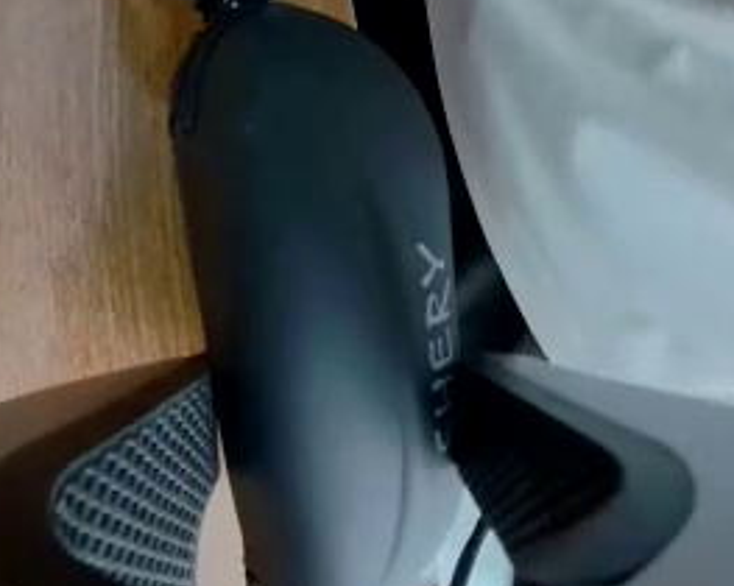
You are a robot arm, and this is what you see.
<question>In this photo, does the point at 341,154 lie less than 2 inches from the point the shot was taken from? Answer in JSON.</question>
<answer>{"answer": false}</answer>
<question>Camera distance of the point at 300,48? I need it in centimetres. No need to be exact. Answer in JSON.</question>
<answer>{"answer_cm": 8}</answer>
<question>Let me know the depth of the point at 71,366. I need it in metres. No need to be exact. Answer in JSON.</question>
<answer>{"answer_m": 0.11}</answer>
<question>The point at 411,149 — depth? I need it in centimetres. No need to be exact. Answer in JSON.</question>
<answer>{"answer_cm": 10}</answer>
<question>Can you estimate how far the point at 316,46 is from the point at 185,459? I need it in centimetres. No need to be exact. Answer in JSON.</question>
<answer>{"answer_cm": 10}</answer>
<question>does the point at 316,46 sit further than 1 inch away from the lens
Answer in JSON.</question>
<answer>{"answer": true}</answer>
